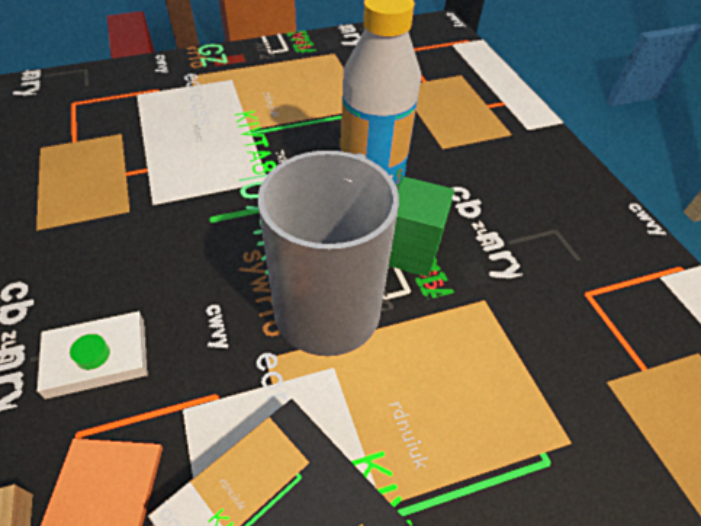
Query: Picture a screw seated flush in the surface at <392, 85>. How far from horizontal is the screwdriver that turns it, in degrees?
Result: 25
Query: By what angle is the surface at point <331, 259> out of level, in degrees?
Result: 90
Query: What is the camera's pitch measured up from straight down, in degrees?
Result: 40
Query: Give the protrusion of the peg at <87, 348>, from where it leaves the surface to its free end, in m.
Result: 0.009
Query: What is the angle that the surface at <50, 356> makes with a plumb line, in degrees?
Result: 90
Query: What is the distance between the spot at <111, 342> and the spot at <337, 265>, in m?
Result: 0.165
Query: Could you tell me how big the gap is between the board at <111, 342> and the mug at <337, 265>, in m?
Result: 0.087
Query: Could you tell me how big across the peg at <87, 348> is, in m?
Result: 0.021
